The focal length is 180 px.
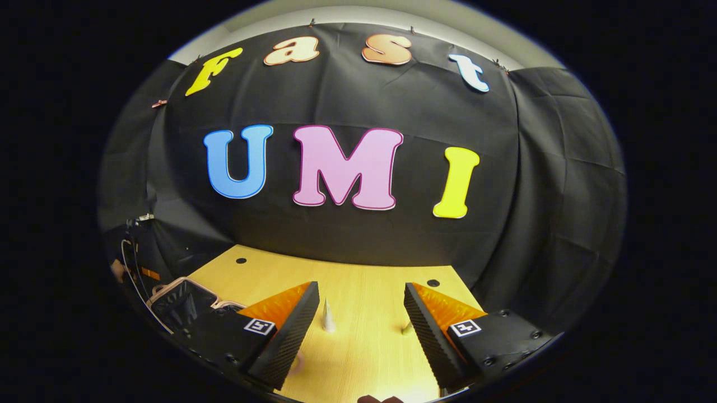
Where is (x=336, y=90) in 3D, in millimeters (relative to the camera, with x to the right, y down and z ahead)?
(-78, -442, 476)

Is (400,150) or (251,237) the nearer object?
(400,150)

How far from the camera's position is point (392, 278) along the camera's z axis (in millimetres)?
677

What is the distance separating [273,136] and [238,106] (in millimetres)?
230

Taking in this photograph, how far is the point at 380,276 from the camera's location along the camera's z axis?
69.0cm

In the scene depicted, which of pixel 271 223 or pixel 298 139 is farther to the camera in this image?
pixel 271 223

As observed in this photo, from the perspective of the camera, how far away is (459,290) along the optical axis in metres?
0.571

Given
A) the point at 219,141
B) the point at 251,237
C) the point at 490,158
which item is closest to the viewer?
the point at 219,141

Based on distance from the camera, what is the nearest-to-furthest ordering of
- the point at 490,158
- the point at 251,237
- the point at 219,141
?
the point at 219,141 < the point at 490,158 < the point at 251,237

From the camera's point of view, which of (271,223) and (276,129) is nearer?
(276,129)

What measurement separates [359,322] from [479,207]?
673 millimetres

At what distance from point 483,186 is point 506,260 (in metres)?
0.449

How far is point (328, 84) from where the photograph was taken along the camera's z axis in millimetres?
465

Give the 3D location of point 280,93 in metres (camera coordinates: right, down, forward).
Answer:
(-0.278, -0.455, 0.460)

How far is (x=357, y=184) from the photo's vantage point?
0.592 metres

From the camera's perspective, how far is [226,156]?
502 mm

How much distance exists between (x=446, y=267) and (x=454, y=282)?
13.1 centimetres

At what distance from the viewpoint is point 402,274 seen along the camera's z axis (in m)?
0.706

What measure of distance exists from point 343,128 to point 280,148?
22.7cm

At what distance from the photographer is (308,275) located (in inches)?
26.12

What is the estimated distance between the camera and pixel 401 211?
2.082 ft

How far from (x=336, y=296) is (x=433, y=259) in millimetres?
460

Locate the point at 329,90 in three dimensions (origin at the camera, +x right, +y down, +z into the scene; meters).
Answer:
(-0.103, -0.446, 0.474)
